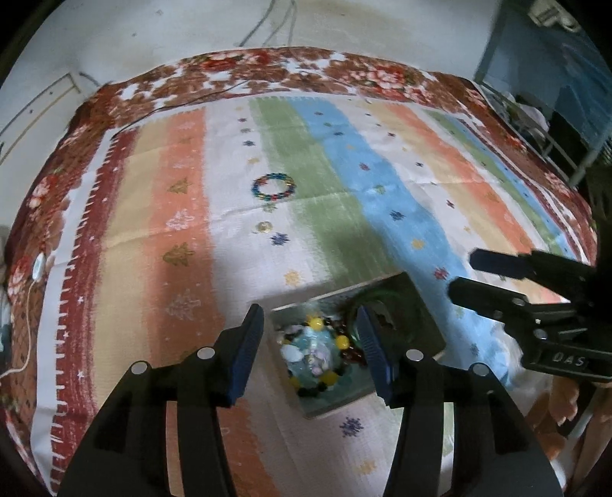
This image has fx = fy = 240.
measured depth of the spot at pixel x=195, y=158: 37.1 cm
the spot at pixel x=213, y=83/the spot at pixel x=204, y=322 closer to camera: the spot at pixel x=204, y=322
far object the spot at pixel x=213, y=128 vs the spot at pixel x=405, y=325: the spot at pixel x=213, y=128
